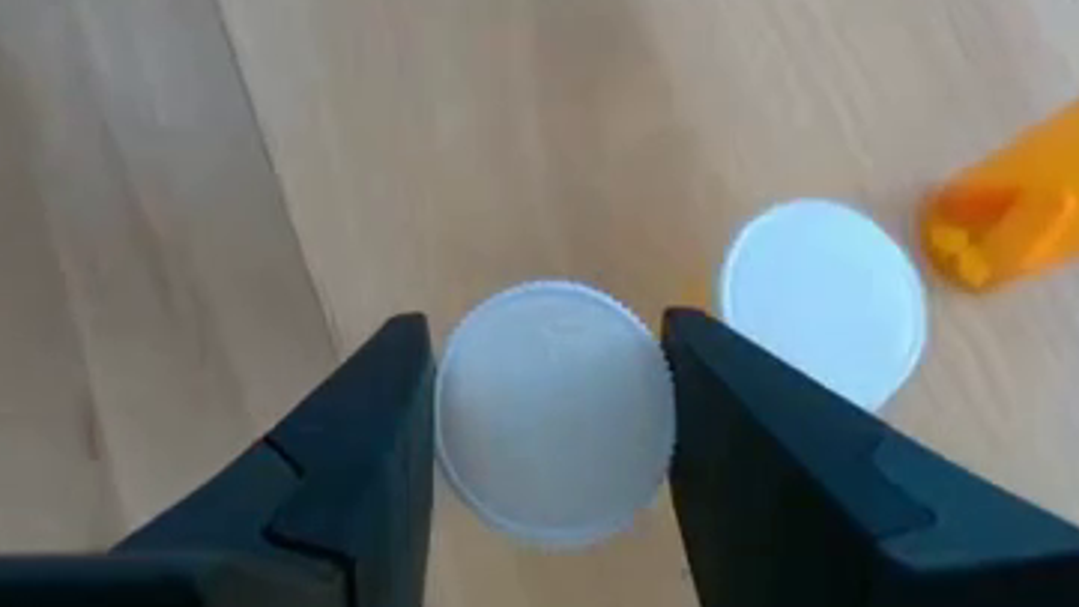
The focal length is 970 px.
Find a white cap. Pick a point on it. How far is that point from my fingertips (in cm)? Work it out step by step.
Where the fingertips would meet: pixel (553, 351), depth ≈ 10.9 cm
White cap: pixel (551, 378), depth ≈ 9.8 cm
Forward = object depth - fingertip depth = 9.8 - 10.9 = -1.1 cm
Right of the fingertips ≈ -0.1 cm
Down from the fingertips ≈ 0.1 cm
Distance = sqrt(forward^2 + right^2 + down^2) = sqrt((-1.1)^2 + (-0.1)^2 + 0.1^2) = 1.1 cm
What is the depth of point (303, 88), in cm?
18.8
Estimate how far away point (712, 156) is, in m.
0.196
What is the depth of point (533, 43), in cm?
19.8
